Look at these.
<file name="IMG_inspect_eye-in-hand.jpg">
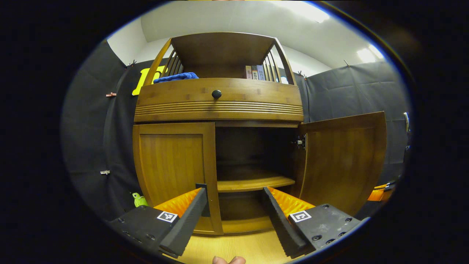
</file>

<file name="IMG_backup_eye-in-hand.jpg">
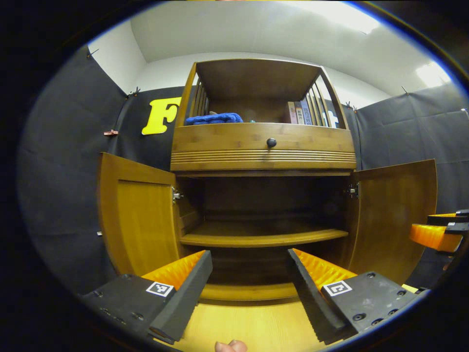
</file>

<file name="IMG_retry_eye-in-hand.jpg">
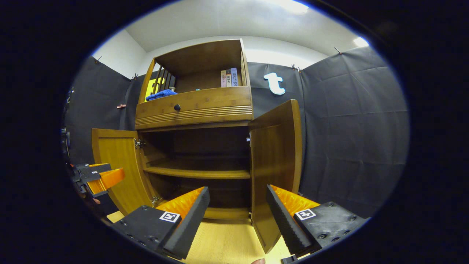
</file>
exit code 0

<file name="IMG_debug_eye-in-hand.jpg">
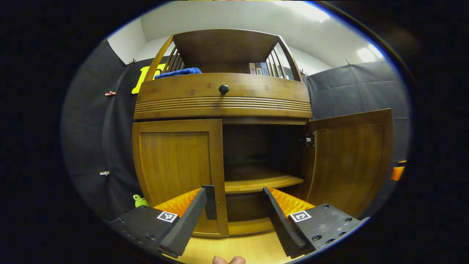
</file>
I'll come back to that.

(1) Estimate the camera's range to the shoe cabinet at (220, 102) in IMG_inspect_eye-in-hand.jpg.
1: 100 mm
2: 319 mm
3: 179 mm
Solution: 2
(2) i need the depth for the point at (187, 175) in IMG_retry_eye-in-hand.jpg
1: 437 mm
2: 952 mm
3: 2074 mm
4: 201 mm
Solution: 1
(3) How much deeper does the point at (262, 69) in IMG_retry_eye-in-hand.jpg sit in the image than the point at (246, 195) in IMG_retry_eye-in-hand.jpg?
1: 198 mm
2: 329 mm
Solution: 2
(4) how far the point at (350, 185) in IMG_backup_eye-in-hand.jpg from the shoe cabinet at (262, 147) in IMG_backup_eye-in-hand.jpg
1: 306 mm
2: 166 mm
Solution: 1
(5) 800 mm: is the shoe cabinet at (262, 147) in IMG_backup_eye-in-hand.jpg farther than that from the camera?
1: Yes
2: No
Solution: 2
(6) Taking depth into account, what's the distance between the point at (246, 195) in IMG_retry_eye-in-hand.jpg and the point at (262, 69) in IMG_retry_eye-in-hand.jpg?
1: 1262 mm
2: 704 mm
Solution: 1
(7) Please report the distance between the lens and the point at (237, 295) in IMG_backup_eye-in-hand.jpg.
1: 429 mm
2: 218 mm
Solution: 1
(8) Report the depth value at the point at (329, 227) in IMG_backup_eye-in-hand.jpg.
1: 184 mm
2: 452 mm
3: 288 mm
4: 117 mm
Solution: 2
